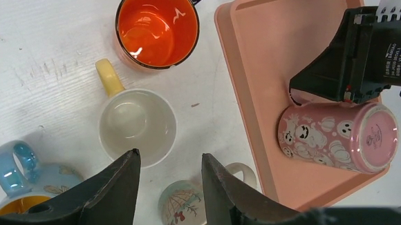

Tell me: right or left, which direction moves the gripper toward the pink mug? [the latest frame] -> right
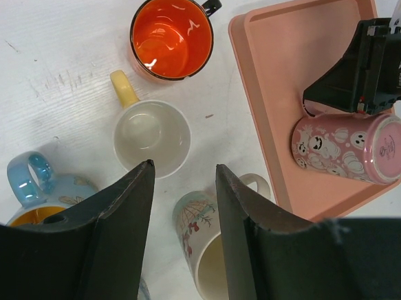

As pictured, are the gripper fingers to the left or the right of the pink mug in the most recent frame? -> left
